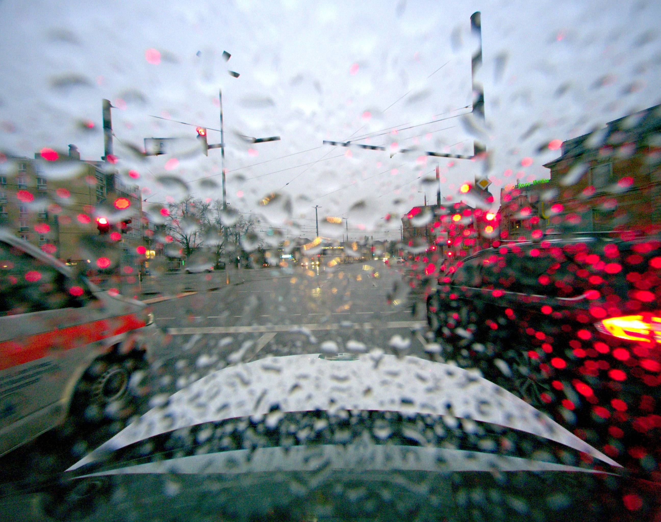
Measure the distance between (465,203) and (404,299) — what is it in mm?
4535

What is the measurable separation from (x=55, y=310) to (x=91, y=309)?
261mm

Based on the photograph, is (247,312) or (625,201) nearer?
(247,312)

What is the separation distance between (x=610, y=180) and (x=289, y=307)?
32931 millimetres

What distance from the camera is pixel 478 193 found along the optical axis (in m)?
9.57

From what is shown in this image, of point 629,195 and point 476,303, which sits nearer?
point 476,303

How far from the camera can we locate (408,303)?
8.51 m

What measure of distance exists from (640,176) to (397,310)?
98.9 feet

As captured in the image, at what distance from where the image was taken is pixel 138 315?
107 inches

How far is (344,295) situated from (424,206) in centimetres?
503

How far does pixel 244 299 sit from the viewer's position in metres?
10.1

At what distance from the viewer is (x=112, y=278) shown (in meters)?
2.42

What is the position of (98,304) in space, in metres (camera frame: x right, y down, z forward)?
(-2.23, 0.42, 2.33)

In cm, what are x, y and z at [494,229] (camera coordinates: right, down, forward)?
(611, -114, 948)

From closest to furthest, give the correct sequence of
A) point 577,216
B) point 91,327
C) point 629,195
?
point 91,327, point 577,216, point 629,195

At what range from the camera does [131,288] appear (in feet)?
8.44

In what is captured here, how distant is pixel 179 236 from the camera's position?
32.4 feet

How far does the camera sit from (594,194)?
24303mm

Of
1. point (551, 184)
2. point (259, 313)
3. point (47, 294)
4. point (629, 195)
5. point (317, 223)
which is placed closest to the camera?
point (47, 294)

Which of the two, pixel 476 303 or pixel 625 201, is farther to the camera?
pixel 625 201

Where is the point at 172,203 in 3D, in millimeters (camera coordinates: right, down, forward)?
(-6332, -2162, 9606)

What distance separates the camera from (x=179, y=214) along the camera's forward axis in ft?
32.3

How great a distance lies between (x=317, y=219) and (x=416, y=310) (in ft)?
170
